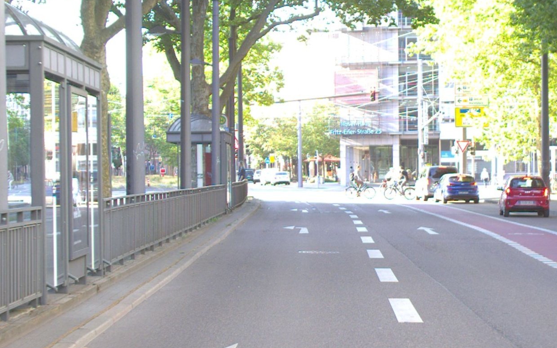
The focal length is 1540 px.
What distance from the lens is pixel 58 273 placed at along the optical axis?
1511 cm

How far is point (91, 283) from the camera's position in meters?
16.5

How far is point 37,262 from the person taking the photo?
14.1 m

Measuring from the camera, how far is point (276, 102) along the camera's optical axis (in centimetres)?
7613

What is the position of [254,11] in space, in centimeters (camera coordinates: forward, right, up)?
(6502, -101, 680)

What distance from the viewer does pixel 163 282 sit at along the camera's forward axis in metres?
20.5

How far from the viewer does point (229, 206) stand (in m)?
43.4

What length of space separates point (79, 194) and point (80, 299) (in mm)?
1111

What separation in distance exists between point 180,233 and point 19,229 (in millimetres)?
14737

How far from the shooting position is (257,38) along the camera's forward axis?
6657cm

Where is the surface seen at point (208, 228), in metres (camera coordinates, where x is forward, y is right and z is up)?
(35.76, -1.62, -1.25)

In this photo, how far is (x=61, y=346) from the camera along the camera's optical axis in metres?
12.9

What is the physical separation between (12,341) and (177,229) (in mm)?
15452

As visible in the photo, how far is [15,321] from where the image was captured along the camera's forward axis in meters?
13.3

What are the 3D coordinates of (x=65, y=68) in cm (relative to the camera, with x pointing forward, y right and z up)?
(1586, -217, 107)
